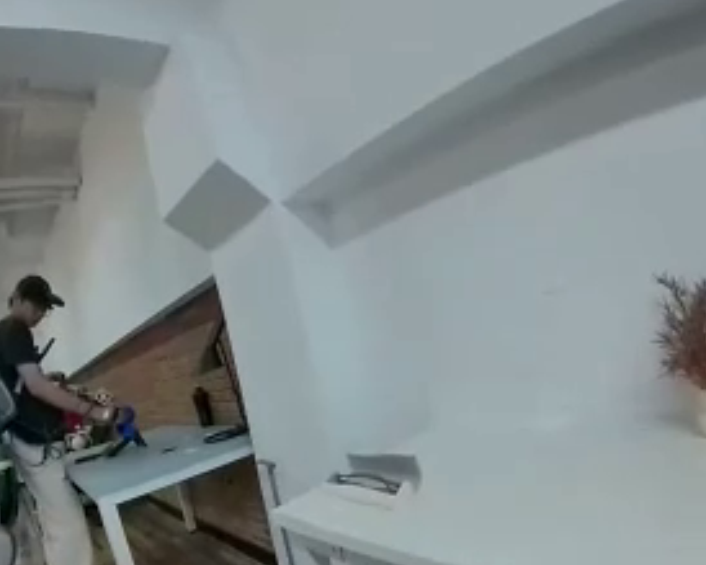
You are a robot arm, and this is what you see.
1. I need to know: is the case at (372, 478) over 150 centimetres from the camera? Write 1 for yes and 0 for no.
0
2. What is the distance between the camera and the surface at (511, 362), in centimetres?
Roughly 95 centimetres from the viewpoint.
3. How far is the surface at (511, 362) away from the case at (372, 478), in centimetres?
I'd say 48 centimetres.
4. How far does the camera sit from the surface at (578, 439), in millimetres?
Maybe 730 millimetres.
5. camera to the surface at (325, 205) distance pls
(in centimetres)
The camera is 129 centimetres from the surface at (325, 205).
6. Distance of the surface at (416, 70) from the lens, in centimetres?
Close to 90 centimetres.
